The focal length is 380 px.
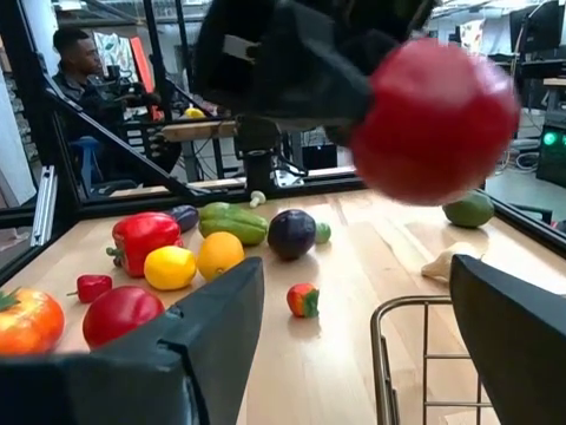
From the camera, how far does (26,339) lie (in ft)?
1.16

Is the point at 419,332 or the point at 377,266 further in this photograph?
the point at 377,266

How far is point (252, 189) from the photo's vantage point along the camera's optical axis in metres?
0.78

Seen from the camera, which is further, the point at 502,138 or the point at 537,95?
the point at 537,95

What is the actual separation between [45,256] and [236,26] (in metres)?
0.59

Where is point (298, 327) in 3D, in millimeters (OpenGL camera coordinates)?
(17, -114, -379)

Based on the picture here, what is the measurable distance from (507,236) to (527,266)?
0.09 m

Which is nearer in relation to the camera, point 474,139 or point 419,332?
point 474,139

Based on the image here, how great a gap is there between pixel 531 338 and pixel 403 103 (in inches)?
4.30

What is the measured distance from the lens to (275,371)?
328 mm

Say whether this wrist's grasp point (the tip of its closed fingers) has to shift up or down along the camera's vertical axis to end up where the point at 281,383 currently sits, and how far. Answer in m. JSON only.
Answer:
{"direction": "down", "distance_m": 0.122}

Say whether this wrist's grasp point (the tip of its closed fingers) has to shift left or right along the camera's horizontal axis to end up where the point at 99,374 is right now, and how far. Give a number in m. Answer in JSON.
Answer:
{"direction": "left", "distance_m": 0.039}

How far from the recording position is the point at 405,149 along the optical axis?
154mm

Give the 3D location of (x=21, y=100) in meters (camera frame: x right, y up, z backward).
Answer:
(-0.463, 0.199, -0.717)

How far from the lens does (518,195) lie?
260.0 centimetres

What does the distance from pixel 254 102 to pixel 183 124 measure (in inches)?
89.56

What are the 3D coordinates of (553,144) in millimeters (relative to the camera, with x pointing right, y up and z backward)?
(2029, 510, -2674)

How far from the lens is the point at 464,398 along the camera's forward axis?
0.904 ft

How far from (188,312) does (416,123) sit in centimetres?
11.8

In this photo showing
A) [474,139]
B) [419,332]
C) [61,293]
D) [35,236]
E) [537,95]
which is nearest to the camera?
[474,139]

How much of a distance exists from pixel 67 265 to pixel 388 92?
1.915ft

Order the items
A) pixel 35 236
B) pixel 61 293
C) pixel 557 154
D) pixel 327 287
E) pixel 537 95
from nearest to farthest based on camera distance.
1. pixel 327 287
2. pixel 61 293
3. pixel 35 236
4. pixel 557 154
5. pixel 537 95

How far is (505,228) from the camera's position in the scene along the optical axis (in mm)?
535

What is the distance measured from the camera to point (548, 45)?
2920mm

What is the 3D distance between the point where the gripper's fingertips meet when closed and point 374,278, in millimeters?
361

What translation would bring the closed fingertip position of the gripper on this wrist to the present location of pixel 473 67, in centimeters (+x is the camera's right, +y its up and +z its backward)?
(5.9, 7.9, -4.4)

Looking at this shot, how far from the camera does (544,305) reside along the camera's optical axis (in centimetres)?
7.2
